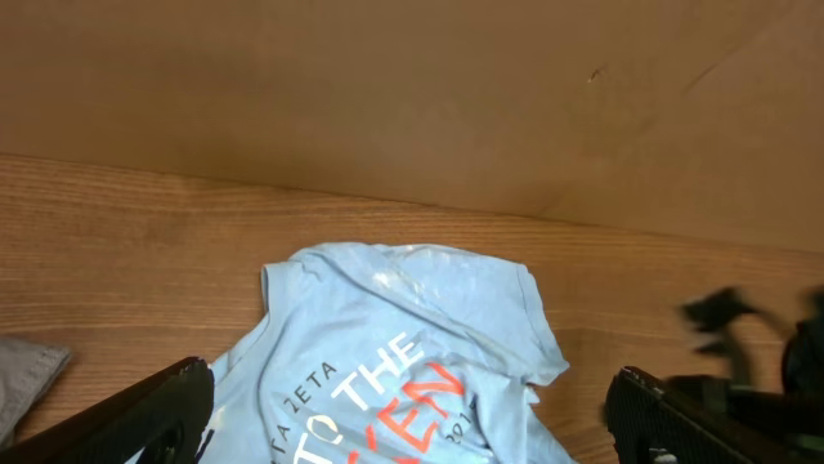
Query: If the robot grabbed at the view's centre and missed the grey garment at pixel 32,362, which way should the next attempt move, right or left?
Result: left
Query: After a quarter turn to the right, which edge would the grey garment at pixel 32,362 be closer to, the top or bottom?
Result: top
